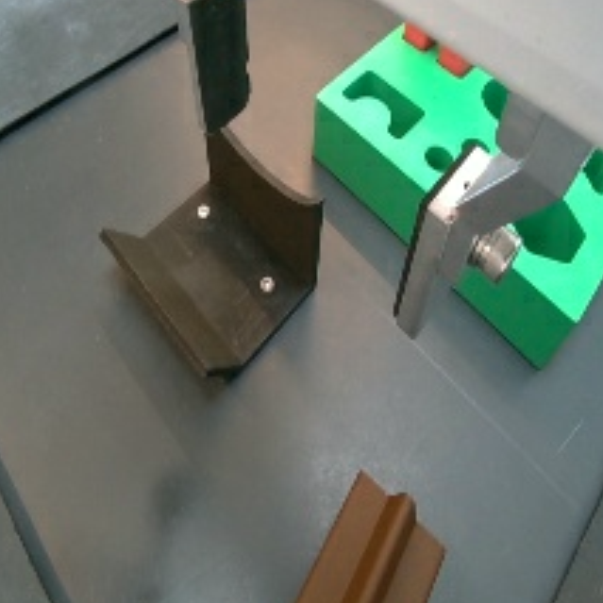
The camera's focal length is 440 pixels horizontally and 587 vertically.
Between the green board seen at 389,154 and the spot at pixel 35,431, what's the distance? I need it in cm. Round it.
29cm or so.
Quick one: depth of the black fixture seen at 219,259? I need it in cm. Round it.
It's 34cm away.
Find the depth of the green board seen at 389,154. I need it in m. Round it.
Somewhere near 0.34m.
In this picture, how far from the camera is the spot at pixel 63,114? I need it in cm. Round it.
I'd say 41cm.
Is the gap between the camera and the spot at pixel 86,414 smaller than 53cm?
yes
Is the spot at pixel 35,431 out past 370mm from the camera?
no
